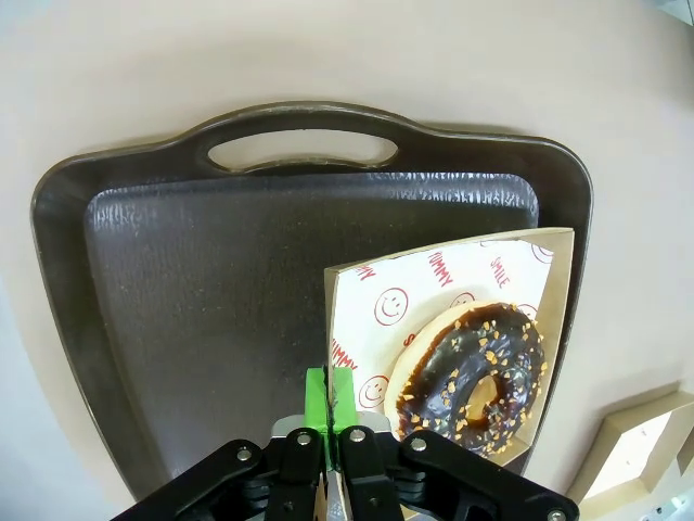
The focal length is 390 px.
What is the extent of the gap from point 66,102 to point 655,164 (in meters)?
0.359

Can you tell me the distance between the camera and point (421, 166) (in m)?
0.185

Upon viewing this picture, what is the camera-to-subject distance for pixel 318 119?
14.8 centimetres

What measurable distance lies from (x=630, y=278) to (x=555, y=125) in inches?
4.91

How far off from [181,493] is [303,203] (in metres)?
0.141

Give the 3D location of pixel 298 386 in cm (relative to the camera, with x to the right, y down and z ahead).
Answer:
(-2.5, 7.1, 22.7)

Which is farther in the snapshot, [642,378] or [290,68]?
[642,378]

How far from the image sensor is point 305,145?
181 millimetres

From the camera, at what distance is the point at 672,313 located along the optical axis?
0.237 m

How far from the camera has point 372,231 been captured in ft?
0.647

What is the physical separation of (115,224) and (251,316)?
90mm

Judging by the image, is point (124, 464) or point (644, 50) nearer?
point (644, 50)

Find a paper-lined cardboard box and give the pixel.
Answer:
[374,293]

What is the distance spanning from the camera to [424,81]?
0.175 m

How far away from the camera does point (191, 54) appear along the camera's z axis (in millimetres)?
163

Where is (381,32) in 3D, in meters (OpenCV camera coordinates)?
(0.020, -0.114, 0.166)

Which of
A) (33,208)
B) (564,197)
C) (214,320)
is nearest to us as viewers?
(33,208)

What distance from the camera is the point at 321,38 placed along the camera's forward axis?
16.5 centimetres
